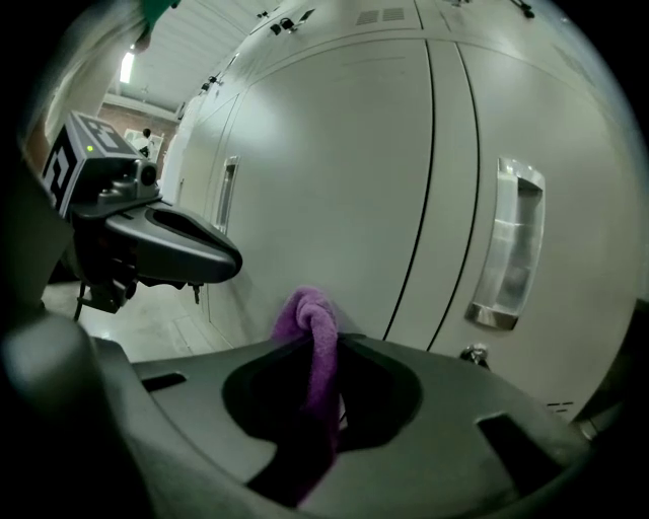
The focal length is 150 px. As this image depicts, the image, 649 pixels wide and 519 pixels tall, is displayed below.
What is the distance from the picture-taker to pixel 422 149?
0.076 meters

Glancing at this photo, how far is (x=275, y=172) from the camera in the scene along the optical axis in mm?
132

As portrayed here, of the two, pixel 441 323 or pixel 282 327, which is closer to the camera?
pixel 441 323

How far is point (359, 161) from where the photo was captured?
0.096 meters

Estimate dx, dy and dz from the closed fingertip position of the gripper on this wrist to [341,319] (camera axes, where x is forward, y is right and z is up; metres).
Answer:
(0.005, 0.019, 0.005)

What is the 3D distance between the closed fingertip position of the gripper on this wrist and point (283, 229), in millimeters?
87

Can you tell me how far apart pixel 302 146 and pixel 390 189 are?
8.6cm

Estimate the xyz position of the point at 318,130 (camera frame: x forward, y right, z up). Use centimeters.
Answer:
(10.8, -0.6, 10.8)

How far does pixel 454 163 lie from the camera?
0.224 feet

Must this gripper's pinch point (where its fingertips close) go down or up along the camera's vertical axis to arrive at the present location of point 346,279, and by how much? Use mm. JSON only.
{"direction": "up", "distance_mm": 37}

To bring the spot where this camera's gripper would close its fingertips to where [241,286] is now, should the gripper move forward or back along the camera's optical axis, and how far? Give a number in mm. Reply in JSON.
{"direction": "forward", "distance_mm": 61}

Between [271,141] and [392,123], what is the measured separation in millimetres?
119

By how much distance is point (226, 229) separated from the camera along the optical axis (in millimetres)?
176

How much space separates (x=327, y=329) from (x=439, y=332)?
7.4 centimetres

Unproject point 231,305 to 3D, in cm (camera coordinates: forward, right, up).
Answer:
(18.4, -12.7, -6.5)

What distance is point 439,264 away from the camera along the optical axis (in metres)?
0.079

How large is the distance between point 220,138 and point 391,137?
10.67 inches

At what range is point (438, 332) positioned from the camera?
8.0 cm

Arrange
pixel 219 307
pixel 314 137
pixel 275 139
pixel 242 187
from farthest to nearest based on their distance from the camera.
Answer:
pixel 219 307, pixel 242 187, pixel 275 139, pixel 314 137

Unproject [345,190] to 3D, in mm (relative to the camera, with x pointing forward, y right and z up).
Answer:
(103, 14, 48)

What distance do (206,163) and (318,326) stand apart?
32.2cm

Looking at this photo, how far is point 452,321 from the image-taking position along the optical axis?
7.6cm

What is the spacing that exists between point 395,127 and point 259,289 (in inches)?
7.31

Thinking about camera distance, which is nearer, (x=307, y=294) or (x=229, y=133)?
(x=307, y=294)

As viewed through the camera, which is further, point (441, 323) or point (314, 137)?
point (314, 137)

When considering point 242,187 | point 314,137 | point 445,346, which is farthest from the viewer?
point 242,187

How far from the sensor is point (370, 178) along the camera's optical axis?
0.308 ft
